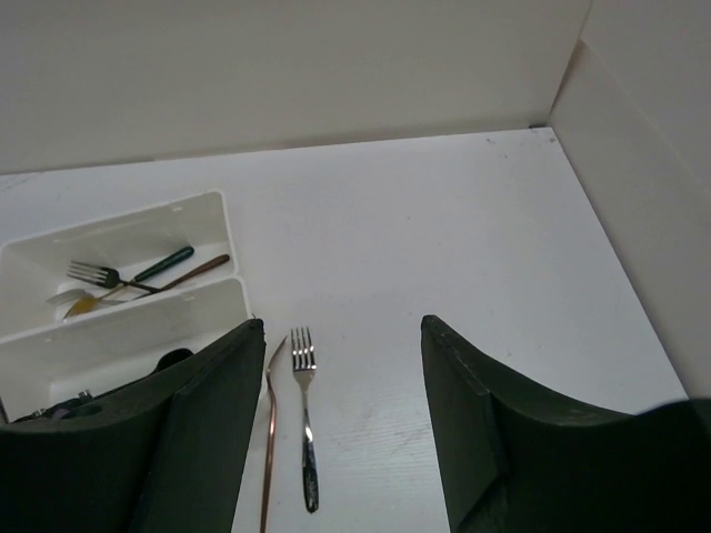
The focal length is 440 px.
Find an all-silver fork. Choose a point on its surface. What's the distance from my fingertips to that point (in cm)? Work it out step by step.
Where the fingertips would meet: at (342, 326), depth ≈ 14.9 cm
All-silver fork: at (302, 347), depth ≈ 51.6 cm
Forward = object depth - fingertip depth = 51.6 - 14.9 = 36.7 cm
Right of the fingertips ≈ -5.9 cm
Down from the fingertips ≈ 7.1 cm
Straight-line distance = √(forward² + right² + down²) = √(36.7² + (-5.9)² + 7.1²) = 37.8 cm
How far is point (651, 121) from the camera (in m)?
0.503
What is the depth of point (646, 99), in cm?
50.7
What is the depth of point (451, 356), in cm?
10.3
